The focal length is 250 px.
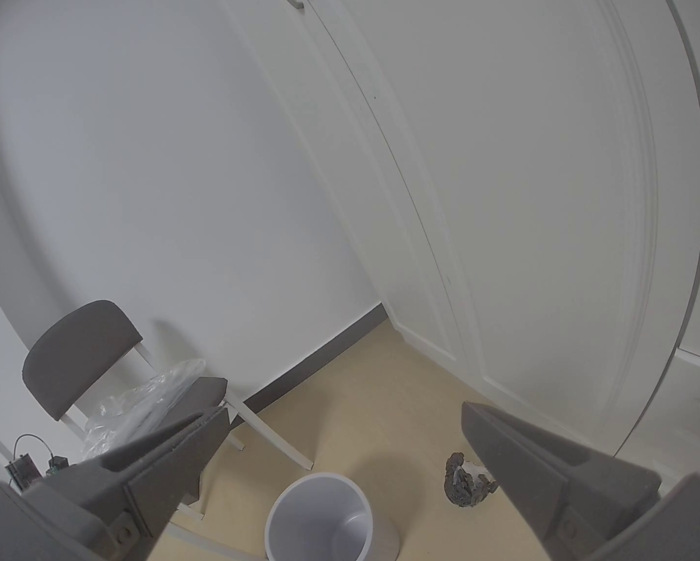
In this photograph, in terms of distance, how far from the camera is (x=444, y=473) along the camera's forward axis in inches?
20.64

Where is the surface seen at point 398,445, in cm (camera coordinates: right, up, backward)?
(14.6, -48.2, -65.2)

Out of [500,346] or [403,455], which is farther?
[403,455]

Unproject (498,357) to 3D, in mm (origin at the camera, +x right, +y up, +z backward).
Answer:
(312, -158, -472)

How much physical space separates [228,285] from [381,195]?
0.674m

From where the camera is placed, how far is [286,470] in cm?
71.7

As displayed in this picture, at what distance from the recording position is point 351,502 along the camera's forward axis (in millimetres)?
480

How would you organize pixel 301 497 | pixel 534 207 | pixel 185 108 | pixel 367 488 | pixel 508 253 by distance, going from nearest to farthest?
1. pixel 534 207
2. pixel 508 253
3. pixel 301 497
4. pixel 367 488
5. pixel 185 108

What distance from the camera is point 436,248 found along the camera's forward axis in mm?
460

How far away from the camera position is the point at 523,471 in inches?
2.09

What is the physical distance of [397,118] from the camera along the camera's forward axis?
339mm

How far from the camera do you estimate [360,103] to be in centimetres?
38.1

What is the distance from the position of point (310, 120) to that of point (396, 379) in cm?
86.2

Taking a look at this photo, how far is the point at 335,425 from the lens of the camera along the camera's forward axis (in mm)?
811

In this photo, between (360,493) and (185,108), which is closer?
(360,493)

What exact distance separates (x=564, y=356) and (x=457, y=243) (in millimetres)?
250

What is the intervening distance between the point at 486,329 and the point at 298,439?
0.757 metres

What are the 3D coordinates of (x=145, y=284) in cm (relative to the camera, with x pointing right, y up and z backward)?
(-74.2, -1.1, -75.6)

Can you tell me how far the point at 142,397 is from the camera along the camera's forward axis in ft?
1.611

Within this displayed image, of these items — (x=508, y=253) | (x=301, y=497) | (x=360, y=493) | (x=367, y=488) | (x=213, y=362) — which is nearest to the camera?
(x=508, y=253)

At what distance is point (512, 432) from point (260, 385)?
1.129 m

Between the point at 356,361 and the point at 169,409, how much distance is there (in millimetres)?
745
